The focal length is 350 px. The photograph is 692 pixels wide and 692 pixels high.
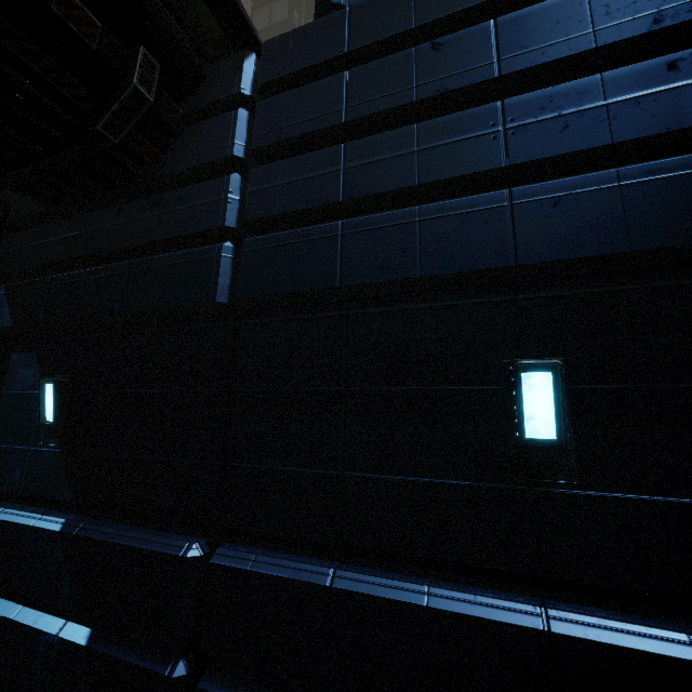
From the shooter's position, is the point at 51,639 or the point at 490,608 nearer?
the point at 490,608

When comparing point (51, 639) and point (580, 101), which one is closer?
point (580, 101)

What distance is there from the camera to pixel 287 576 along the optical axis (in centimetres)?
285

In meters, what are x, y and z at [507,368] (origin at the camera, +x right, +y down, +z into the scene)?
(1.30, 0.18, 2.79)

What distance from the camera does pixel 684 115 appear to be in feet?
8.39

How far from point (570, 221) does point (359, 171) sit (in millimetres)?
1955

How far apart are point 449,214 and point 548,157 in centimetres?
88

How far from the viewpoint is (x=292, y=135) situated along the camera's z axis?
12.8 ft

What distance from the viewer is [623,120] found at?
8.86 ft

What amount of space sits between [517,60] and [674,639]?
4466 mm

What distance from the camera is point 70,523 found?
3.89 metres

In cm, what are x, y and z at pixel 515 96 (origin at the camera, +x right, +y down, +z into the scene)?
(150, -221, 306)

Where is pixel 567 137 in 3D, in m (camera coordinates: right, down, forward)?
(1.80, -1.70, 2.82)

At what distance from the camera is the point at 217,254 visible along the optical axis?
3.91 metres

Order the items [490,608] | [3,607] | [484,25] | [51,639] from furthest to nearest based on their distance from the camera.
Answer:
[3,607] → [51,639] → [484,25] → [490,608]

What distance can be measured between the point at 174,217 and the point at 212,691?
479 centimetres

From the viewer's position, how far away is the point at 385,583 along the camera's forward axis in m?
2.64

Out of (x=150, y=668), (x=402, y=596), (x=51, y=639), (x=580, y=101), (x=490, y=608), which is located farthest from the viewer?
(x=51, y=639)

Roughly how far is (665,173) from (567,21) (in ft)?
5.68

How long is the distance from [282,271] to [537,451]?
9.07 ft

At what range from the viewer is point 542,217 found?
276cm

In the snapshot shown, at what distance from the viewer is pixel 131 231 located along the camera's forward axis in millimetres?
4547

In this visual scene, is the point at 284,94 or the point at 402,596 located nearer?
the point at 402,596
